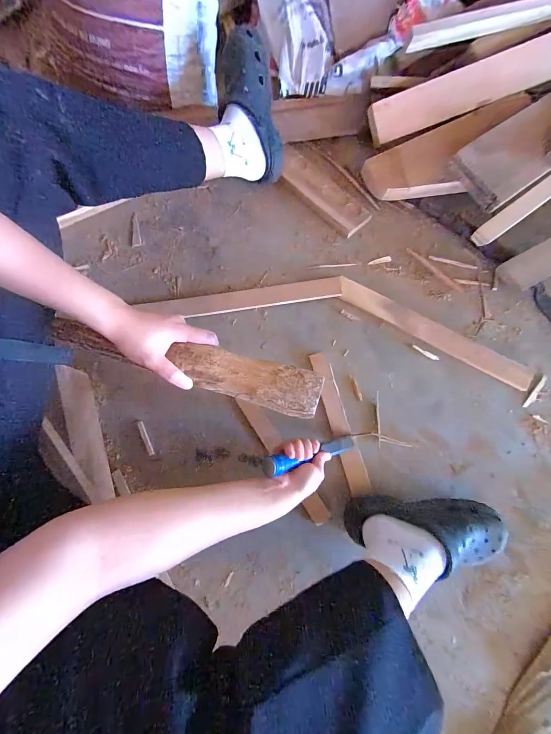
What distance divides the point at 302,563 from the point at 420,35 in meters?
0.975

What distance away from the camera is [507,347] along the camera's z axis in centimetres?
61.2

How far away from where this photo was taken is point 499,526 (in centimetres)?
49.5

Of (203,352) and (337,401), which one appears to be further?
(337,401)

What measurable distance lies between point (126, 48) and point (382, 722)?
1.044 meters

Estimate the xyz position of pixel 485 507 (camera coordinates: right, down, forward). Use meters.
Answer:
(0.342, 0.229, 0.512)

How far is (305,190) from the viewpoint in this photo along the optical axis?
0.677m

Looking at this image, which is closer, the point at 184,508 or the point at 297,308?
the point at 184,508

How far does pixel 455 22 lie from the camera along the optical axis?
1.859 ft

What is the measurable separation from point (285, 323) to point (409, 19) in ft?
2.089

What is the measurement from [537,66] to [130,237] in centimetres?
87.2

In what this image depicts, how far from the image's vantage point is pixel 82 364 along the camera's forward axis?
1.994 feet

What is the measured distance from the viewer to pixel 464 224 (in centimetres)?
63.5

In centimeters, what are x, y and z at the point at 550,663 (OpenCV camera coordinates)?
(43.0, 46.3, 49.1)

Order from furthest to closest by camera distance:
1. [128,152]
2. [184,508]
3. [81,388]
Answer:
[81,388] → [128,152] → [184,508]

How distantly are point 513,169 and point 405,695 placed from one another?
80.5 centimetres

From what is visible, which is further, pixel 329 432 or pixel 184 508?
pixel 329 432

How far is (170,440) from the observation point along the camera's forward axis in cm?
59.3

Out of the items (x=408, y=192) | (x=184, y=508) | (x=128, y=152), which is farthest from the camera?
(x=408, y=192)

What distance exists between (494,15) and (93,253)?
2.849ft

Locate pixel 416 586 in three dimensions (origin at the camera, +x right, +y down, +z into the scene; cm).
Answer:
(18.6, 29.1, 41.7)

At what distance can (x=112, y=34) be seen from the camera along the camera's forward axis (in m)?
0.572

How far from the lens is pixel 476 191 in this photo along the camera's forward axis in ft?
1.986
